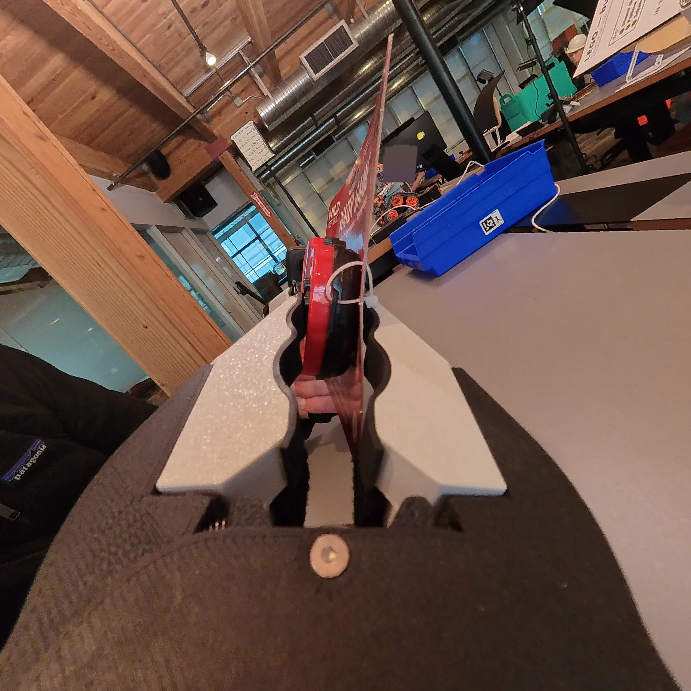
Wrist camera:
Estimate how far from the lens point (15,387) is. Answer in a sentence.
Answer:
The camera is 14.0 inches from point (15,387).
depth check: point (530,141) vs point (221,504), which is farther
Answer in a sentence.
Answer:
Point (530,141), it's more distant.
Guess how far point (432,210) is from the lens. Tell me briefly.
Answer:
31.1 inches, roughly.
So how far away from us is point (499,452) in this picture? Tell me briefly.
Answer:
Close to 2.8 inches.
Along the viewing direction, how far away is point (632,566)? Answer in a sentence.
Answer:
Point (632,566) sits about 6.3 inches away.
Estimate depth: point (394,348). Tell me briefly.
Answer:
Roughly 4.0 inches from the viewpoint.
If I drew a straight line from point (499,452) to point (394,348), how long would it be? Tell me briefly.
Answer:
roughly 1.6 inches
